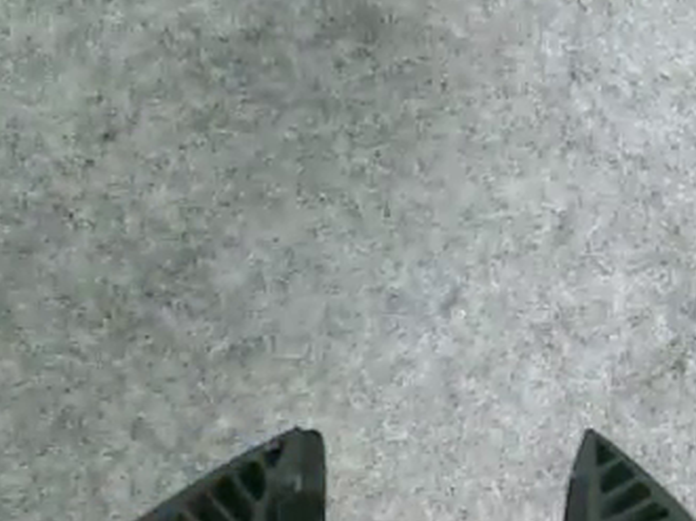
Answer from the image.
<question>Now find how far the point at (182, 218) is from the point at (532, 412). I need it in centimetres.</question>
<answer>The distance is about 10.5 centimetres.</answer>
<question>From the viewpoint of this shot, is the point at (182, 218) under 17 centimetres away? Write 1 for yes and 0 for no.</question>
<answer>0</answer>
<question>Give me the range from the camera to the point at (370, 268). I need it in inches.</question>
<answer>Depth: 9.7 inches.</answer>
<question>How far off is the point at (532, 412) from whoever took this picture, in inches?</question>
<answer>That's 9.9 inches.</answer>
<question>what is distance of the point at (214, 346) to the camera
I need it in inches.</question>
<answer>The camera is 9.4 inches from the point at (214, 346).</answer>
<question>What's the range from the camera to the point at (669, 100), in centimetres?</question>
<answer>Close to 26.9 centimetres.</answer>
